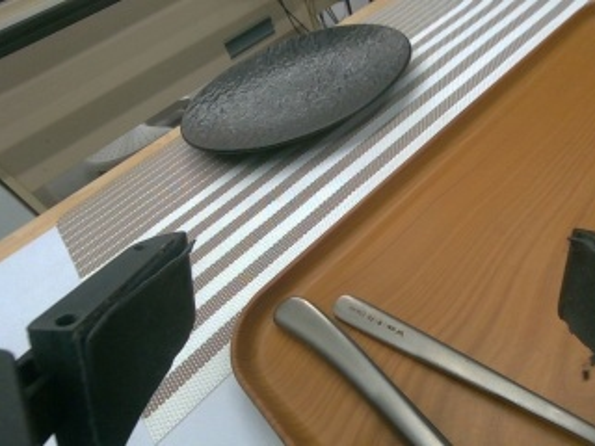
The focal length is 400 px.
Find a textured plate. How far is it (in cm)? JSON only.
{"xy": [290, 91], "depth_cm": 36.5}
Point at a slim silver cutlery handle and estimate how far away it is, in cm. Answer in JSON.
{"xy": [302, 320], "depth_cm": 18.0}
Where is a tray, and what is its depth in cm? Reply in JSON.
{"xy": [586, 145], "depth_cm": 21.2}
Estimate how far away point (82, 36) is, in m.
1.129
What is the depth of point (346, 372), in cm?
15.7
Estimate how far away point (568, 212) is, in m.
0.185
